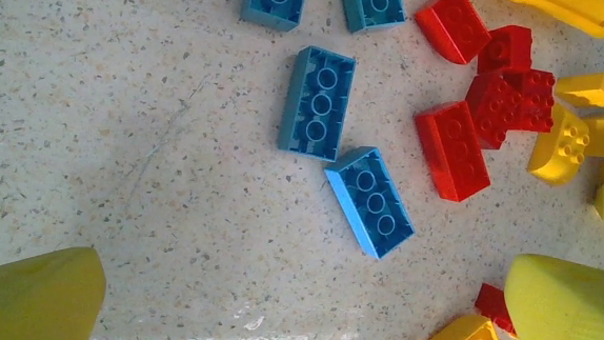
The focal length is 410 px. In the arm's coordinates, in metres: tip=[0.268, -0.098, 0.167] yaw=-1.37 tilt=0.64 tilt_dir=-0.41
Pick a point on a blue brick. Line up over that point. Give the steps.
Blue brick: at (359, 178)
Going straight down, the gripper lands at: (197, 191)
Gap right in the picture ~ 0.099 m
Gap up in the picture ~ 0.006 m
Picture right, in the arm's axes = (cos(yaw), sin(yaw)) = (cos(-1.37), sin(-1.37)) = (0.199, -0.980)
Picture up, in the arm's axes = (-sin(yaw), cos(yaw)) = (0.980, 0.199)
Move = gap right * picture right + gap up * picture up = 0.099 * (0.199, -0.980) + 0.006 * (0.980, 0.199) = (0.026, -0.096) m
New position = tip + move = (0.268, -0.098) + (0.026, -0.096) = (0.294, -0.194) m
Distance to move = sqrt(0.026**2 + (-0.096)**2) = 0.099 m
Lined up before the move (within 0.02 m)? 0.099 >= 0.02, so no
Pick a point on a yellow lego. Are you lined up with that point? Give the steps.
Yellow lego: at (556, 160)
Going straight down, the gripper lands at: (197, 191)
Gap right in the picture ~ 0.272 m
Gap up in the picture ~ 0.015 m
Picture right, in the arm's axes = (cos(yaw), sin(yaw)) = (cos(-1.37), sin(-1.37)) = (0.199, -0.980)
Picture up, in the arm's axes = (-sin(yaw), cos(yaw)) = (0.980, 0.199)
Move = gap right * picture right + gap up * picture up = 0.272 * (0.199, -0.980) + 0.015 * (0.980, 0.199) = (0.069, -0.264) m
New position = tip + move = (0.268, -0.098) + (0.069, -0.264) = (0.337, -0.362) m
Distance to move = sqrt(0.069**2 + (-0.264)**2) = 0.273 m
Lined up (within 0.02 m)? 0.273 >= 0.02, so no
